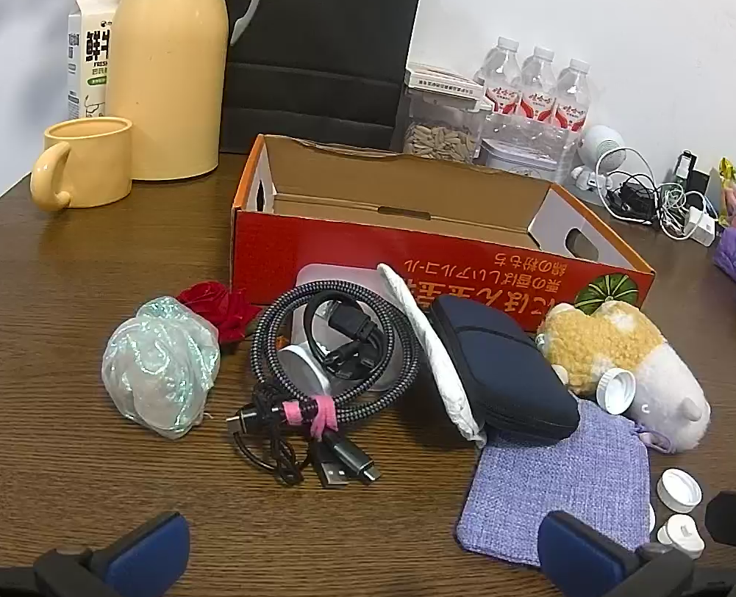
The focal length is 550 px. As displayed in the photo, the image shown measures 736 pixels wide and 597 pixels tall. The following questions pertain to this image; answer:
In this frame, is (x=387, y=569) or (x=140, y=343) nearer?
(x=387, y=569)

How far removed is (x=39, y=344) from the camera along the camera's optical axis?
1.015 ft

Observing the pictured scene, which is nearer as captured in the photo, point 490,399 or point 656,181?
point 490,399

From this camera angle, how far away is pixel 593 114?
857 mm

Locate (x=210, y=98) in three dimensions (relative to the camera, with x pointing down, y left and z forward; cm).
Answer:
(-23.4, 17.7, 58.5)

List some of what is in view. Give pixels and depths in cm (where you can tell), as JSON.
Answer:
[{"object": "coiled braided cable", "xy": [332, 354]}, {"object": "yellow thermos jug", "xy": [167, 49], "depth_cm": 51.5}, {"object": "yellow mug", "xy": [86, 163], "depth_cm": 47.9}, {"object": "red cardboard box", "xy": [442, 262], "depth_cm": 37.9}, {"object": "red fabric rose", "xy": [218, 306]}]

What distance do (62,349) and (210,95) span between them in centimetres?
37.8

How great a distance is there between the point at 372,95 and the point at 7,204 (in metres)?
0.471

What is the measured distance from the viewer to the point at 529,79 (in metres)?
0.801

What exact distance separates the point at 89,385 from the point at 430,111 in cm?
58.1

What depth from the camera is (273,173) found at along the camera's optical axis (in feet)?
1.839

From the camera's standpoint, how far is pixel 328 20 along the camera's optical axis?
656mm

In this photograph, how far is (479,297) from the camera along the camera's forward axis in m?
0.398

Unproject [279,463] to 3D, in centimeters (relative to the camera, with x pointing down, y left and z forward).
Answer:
(7.7, 4.2, 24.9)

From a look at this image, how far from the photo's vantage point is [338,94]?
70.3cm

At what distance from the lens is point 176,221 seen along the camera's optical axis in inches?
19.60

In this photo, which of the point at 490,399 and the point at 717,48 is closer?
the point at 490,399

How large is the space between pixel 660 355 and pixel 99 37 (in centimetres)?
67.4
